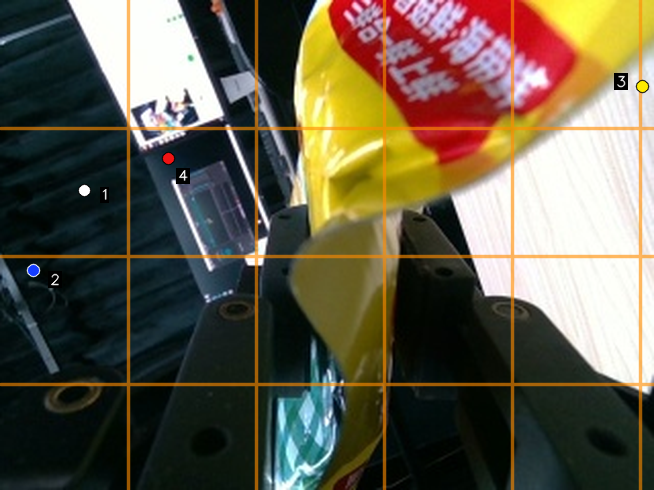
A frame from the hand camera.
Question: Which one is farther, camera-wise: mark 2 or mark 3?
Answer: Mark 2 is the more distant one.

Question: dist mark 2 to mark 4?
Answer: Just about 112 cm.

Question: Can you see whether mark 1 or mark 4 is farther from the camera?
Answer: Mark 1 sits farther back.

